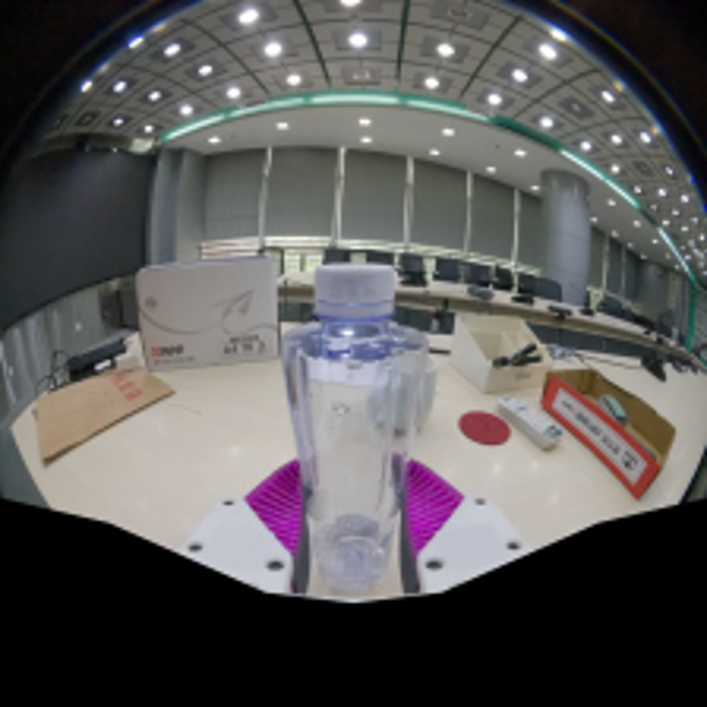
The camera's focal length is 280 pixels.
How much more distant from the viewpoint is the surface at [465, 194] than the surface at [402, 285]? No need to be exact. 2.8 m farther.
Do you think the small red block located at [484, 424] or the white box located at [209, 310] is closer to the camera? Pretty sure it's the small red block.
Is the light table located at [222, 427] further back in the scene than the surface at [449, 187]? No.
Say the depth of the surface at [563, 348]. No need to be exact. It's 0.8 m away.
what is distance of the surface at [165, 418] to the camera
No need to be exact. About 0.4 m from the camera.
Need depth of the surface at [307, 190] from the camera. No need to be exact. I'd say 4.4 m.
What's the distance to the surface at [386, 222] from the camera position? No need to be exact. 4.9 m.
